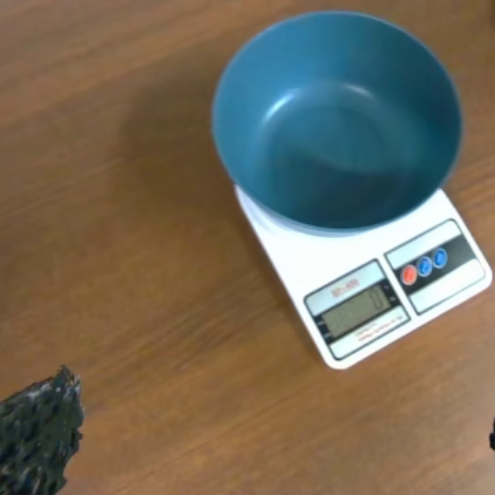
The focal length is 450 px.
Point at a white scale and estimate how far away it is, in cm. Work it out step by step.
Pixel: (374, 281)
Opposite edges: (284, 282), (444, 194)
Span in pixels = √((444 − 284)² + (282 − 194)²) = 183 px
Real span ≈ 15.2 cm
Depth = focal length × real span ÷ span in pixels = 450 × 15.2 ÷ 183 = 37.4 cm
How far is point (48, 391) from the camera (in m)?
0.09
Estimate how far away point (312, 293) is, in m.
0.35
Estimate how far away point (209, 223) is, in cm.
38.5
